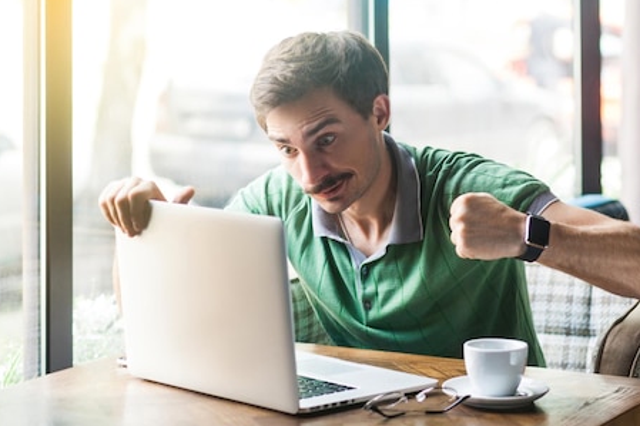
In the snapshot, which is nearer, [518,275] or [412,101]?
[518,275]

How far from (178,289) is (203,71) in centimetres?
106

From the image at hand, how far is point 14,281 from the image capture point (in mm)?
2328

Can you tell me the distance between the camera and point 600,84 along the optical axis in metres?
4.45

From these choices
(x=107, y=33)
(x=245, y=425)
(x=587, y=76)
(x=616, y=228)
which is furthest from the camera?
(x=587, y=76)

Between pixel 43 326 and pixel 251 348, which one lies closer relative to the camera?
pixel 251 348

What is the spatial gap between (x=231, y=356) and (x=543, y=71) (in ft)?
8.68

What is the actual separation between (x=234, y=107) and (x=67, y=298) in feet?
2.37

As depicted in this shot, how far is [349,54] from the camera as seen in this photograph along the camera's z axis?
2.33 m

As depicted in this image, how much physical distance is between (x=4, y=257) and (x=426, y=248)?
0.78 m

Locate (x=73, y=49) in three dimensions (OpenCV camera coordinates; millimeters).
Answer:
(-481, -320, 2430)

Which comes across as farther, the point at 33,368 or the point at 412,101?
the point at 412,101

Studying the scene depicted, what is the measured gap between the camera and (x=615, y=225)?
7.02 feet

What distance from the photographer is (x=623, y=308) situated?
2498 millimetres

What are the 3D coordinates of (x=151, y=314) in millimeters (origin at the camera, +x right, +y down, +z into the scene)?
(-258, 155, 1905)

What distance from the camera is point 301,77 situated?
89.3 inches

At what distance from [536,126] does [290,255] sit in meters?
1.88

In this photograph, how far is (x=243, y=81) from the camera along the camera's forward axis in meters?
2.93

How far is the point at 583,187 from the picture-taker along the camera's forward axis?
441 centimetres

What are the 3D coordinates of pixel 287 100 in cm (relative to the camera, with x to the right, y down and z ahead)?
(-6, -20, 226)

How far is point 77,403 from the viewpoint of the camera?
1.84 meters

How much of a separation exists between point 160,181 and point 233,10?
476mm

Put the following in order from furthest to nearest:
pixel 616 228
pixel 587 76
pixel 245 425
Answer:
1. pixel 587 76
2. pixel 616 228
3. pixel 245 425
